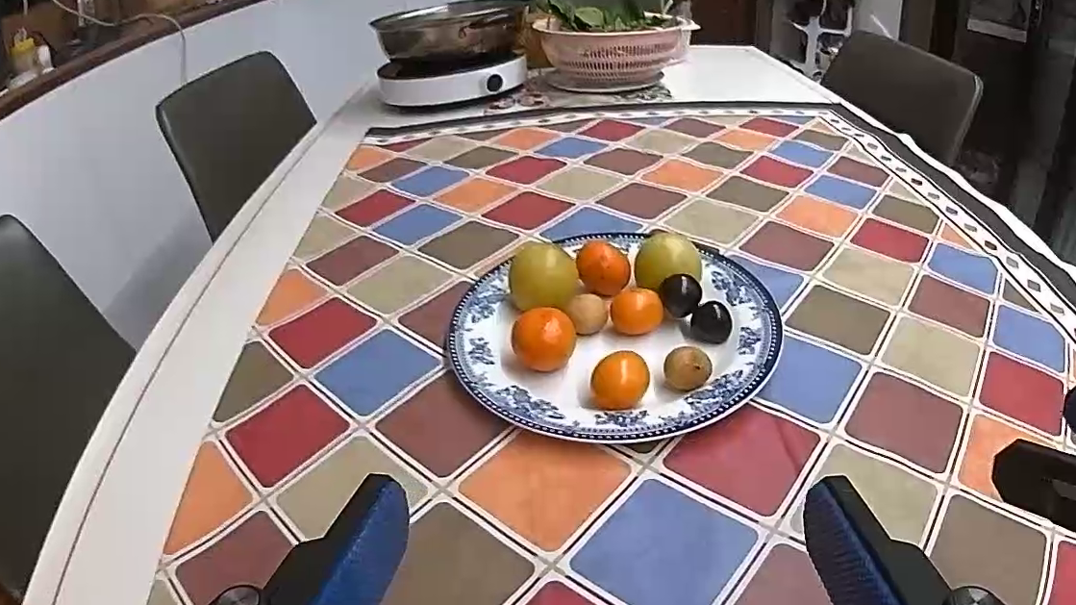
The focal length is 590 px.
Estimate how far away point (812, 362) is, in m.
0.370
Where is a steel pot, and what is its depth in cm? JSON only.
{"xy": [481, 25], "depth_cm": 75.8}
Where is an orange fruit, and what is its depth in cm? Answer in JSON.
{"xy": [540, 334], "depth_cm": 34.7}
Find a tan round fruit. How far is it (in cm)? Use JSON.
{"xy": [588, 312], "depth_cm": 38.1}
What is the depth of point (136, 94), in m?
0.876
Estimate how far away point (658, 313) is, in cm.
38.0
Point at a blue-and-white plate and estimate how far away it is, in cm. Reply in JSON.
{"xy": [551, 403], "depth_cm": 33.5}
